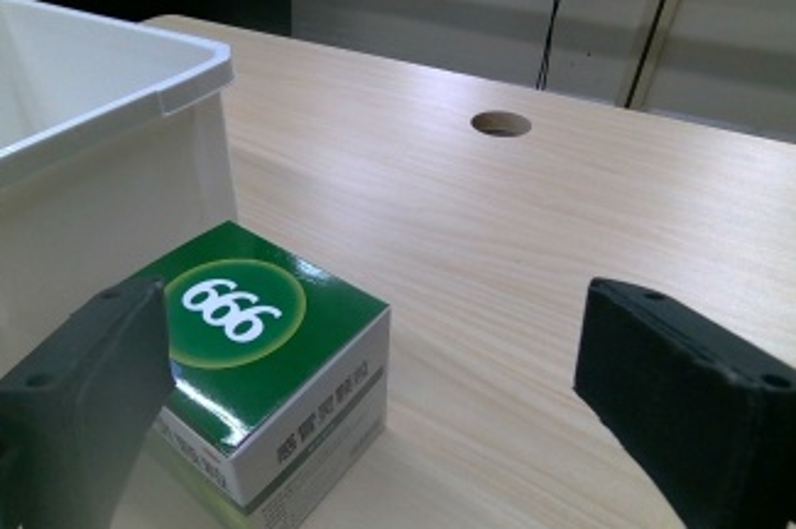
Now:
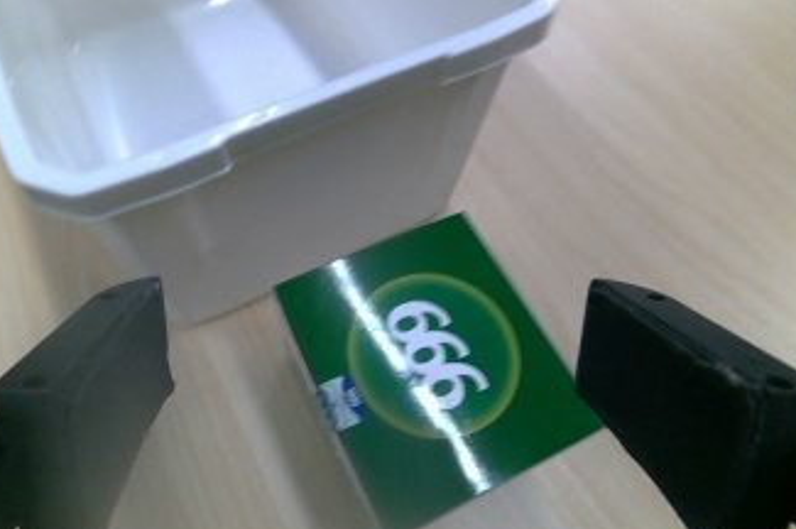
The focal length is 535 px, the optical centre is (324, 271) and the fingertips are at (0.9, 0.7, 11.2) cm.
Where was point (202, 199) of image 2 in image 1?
out of view
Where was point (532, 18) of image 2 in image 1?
[215, 64]
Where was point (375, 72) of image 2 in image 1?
[100, 110]
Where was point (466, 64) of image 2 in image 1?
[177, 98]
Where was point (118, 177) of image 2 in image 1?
out of view
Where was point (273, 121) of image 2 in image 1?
[20, 151]
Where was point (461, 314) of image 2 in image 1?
[246, 278]
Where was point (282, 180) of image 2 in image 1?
[55, 225]
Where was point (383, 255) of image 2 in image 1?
[165, 263]
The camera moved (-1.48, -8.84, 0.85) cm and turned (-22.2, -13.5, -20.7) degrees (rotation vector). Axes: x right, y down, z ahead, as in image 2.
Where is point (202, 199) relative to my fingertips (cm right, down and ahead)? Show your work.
In image 1: out of view, so can't triangulate
Depth by eye ~ 16.9 cm
Right of the camera = (x - centre x) * depth / focal length = (202 - 324) * 16.9 / 535 = -3.9 cm
Down from the camera = (y - centre y) * depth / focal length = (199 - 271) * 16.9 / 535 = -2.3 cm
Offset = (right, down, depth) - fingertips = (-3.9, -2.3, 16.9) - (0.9, 0.7, 11.2) = (-4.8, -3.0, 5.7) cm
Is that point where the fingertips would close? no
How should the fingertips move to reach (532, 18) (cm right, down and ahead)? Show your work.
In image 1: (215, 64)
Lens distortion: small
Without the rotation = (215, 64) rotated by (22.2, 13.5, 20.7) degrees = (476, -239)
Disparity in y = -239 - 18 = -257 px
Pixels from centre = -239 - 271 = -510 px
Depth = (focal length * move down - pixels from centre * move ahead) / disparity = (535 * (-8.84) - (-510) * 0.85) / (-257) = (-4729.4 - (-433.5)) / (-257) = -4295.9 / (-257) = 16.7 cm
Right of the camera = (x - centre x) * depth / focal length = (532 - 324) * 16.7 / 535 = 6.5 cm
Down from the camera = (y - centre y) * depth / focal length = (18 - 271) * 16.7 / 535 = -7.9 cm
Offset = (right, down, depth) - fingertips = (6.5, -7.9, 16.7) - (0.9, 0.7, 11.2) = (5.6, -8.6, 5.5) cm
Is that point where the fingertips would close? no
